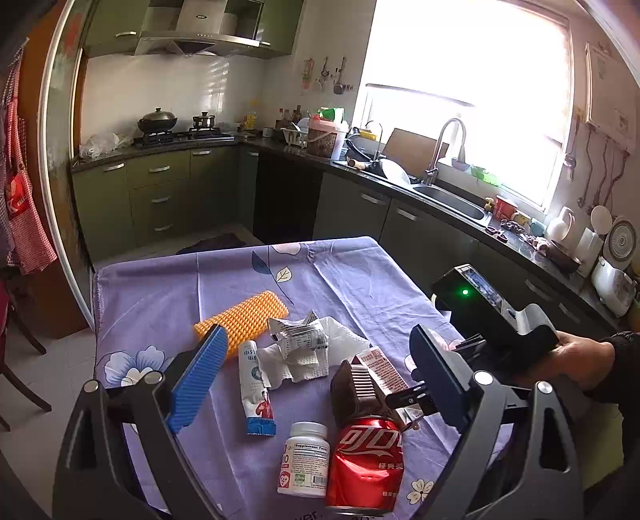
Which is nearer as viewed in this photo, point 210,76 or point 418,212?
point 418,212

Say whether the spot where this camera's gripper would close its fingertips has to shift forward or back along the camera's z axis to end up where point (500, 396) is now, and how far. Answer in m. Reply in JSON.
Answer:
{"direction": "back", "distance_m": 0.074}

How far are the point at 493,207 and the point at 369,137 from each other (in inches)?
36.49

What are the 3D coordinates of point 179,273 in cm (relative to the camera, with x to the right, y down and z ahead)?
(-26.3, 2.1, 41.5)

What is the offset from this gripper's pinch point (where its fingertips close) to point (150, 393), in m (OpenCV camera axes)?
(-0.057, 0.010, -0.069)

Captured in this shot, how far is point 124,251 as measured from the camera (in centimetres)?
135.9

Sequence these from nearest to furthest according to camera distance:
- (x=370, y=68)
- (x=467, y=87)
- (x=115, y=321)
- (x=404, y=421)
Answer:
(x=404, y=421)
(x=115, y=321)
(x=467, y=87)
(x=370, y=68)

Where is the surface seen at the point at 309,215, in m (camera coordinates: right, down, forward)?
(-0.047, -0.259, 1.364)

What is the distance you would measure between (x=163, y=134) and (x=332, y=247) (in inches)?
67.93

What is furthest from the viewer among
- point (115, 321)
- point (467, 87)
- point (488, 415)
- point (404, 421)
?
point (467, 87)

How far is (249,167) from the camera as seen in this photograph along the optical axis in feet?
5.412

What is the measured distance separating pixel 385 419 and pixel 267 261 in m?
0.369

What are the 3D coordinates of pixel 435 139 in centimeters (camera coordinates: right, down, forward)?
(70.6, -73.9, 122.5)

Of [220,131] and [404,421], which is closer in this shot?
[404,421]

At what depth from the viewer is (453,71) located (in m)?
1.005

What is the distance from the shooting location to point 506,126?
930 mm

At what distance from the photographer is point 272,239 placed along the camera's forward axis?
1702mm

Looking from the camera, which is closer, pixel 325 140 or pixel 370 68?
pixel 325 140

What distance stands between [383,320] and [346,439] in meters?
0.246

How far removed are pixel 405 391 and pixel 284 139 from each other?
1.911 m

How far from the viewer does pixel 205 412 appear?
23.0 centimetres

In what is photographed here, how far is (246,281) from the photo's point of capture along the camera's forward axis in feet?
1.460

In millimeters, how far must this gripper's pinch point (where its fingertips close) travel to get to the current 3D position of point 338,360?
228

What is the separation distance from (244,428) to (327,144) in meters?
1.297

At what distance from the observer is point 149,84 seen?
1216mm

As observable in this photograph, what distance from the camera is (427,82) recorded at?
115.7 centimetres

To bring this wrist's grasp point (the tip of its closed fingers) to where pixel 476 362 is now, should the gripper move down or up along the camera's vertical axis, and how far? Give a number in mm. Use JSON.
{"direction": "down", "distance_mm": 46}
